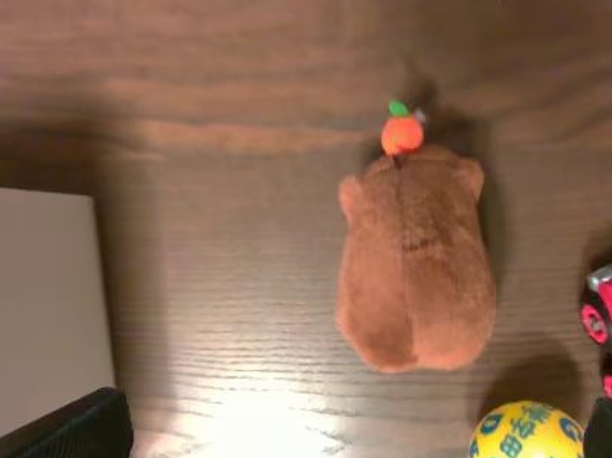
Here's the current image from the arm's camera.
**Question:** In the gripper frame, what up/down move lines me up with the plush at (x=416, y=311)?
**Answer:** down 4.2 centimetres

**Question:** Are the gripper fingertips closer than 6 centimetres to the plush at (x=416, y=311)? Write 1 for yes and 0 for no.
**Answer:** 0

